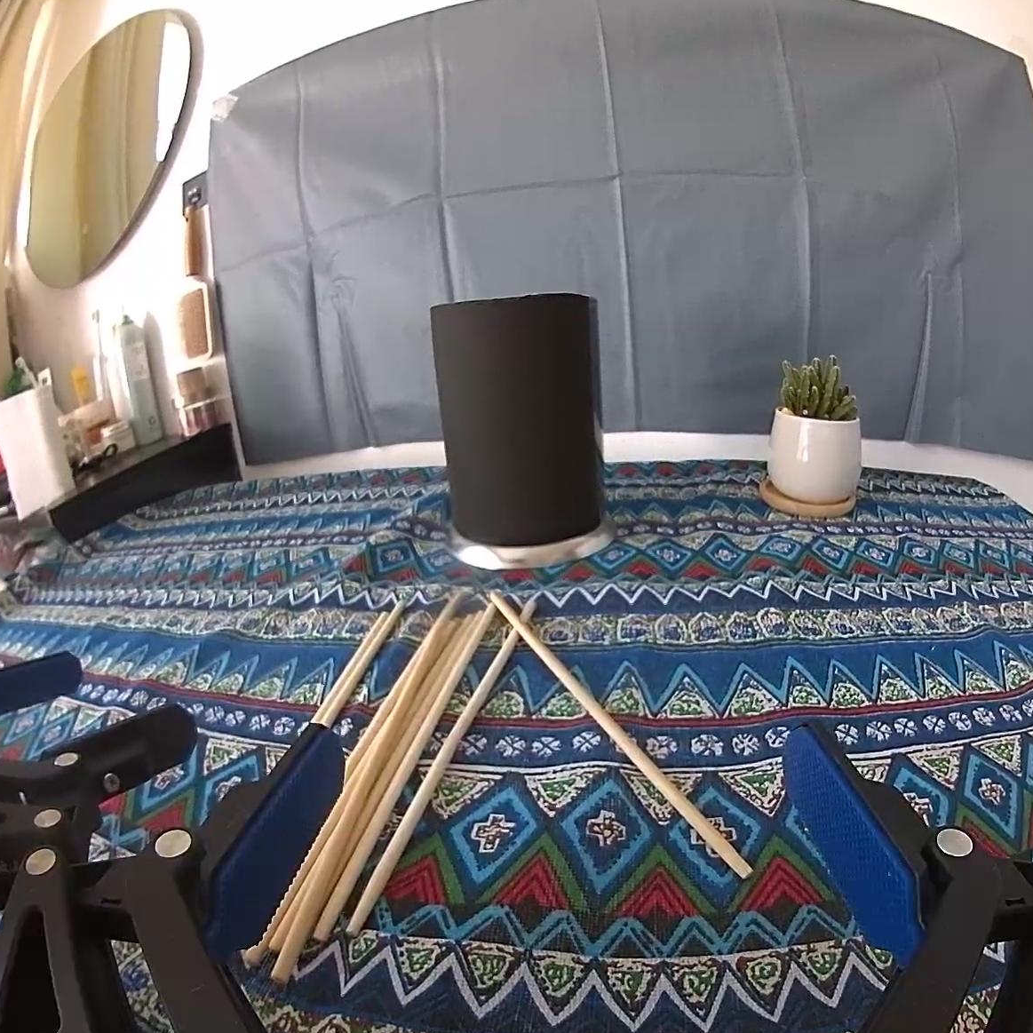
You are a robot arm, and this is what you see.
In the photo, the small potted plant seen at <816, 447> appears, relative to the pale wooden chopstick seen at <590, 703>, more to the right.
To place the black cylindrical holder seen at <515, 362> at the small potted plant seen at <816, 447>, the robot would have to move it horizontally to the right in the image.
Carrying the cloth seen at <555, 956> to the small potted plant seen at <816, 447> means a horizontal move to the right in the frame.
